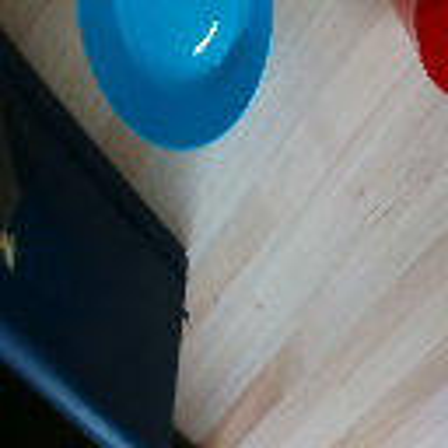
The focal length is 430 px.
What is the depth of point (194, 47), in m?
0.299
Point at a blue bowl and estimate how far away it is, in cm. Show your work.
Location: (176, 68)
Opposite edges: (96, 75), (260, 75)
Size in the image = 260 − 96 = 164 px
Actual size ≈ 10.8 cm
Depth = focal length × actual size / size in the image = 430 × 10.8 / 164 = 28.3 cm
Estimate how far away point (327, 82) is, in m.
0.313
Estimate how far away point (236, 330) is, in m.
0.388
